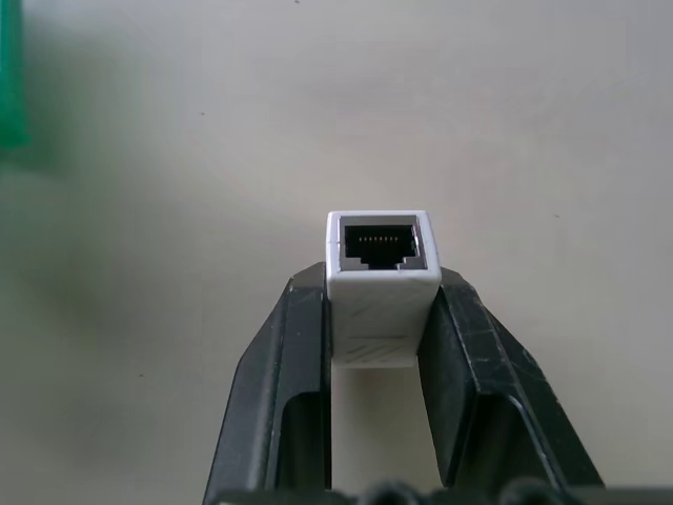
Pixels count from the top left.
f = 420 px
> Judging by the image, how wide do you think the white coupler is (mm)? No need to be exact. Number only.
20
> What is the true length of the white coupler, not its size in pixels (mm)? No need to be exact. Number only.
34
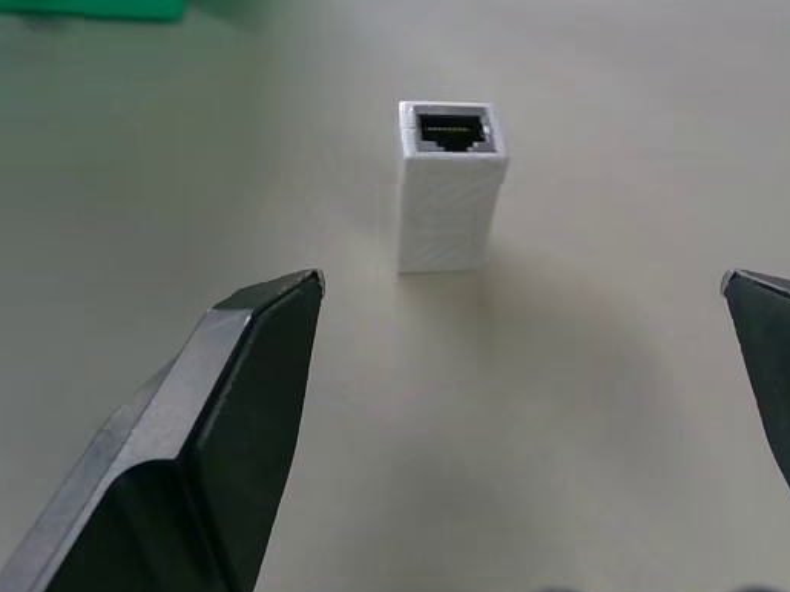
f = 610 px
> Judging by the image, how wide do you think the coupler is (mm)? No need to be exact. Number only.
20
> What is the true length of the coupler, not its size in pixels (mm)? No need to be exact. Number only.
36
